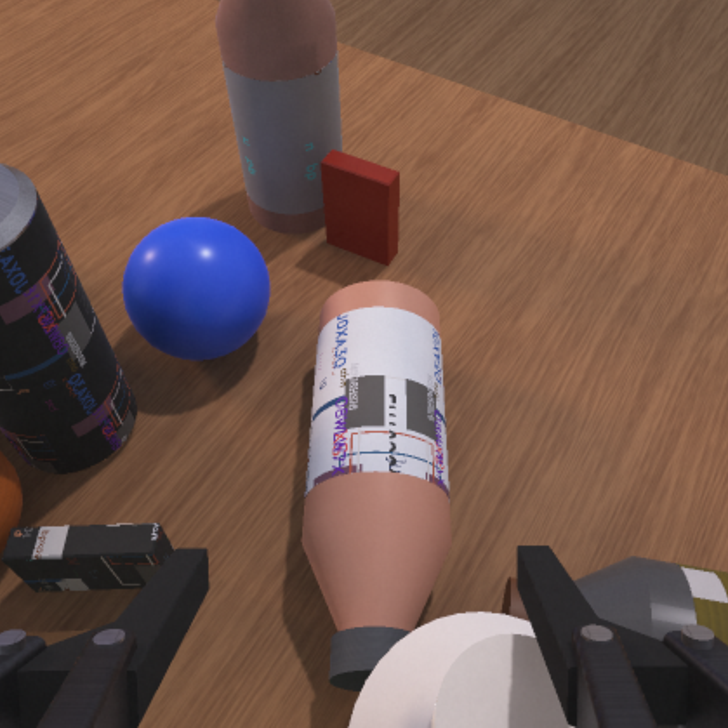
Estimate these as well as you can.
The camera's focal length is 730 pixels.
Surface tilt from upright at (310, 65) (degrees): 0 deg
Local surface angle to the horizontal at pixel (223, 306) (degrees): 63 deg
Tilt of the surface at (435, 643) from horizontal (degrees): 56 deg
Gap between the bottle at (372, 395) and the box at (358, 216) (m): 0.060 metres
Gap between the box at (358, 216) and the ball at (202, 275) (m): 0.051 metres
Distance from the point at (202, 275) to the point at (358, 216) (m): 0.100 metres
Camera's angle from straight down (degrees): 36 deg
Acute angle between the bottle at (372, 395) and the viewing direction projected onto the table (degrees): 3 deg
